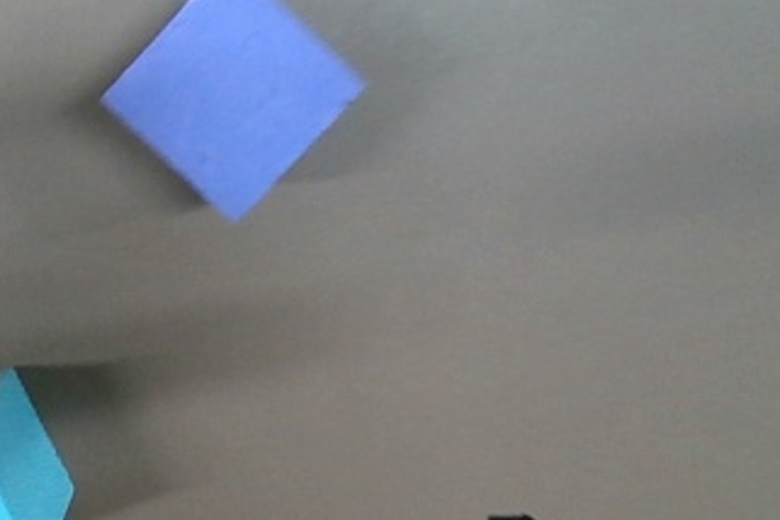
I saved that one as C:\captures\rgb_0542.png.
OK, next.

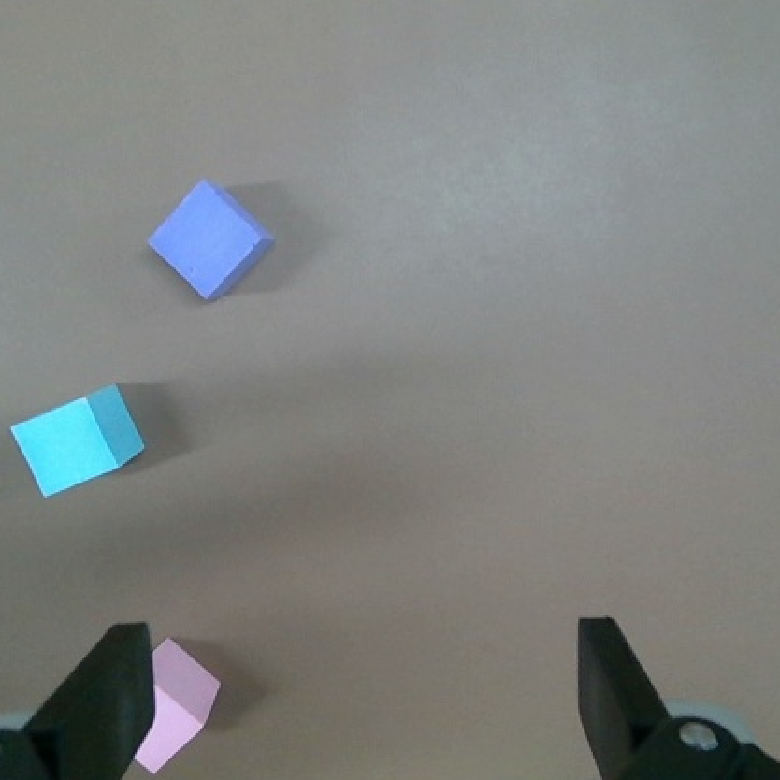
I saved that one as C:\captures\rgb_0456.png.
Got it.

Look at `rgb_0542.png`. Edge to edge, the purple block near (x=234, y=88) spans 5.9 cm.
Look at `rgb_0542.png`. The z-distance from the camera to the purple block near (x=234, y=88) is 29.3 cm.
